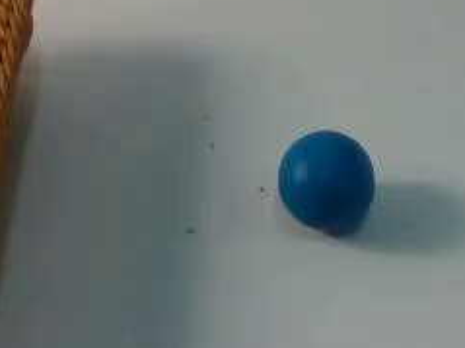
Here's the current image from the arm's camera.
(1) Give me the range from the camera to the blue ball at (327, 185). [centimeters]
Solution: ~49 cm
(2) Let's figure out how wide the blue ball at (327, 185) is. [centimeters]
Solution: ~4 cm
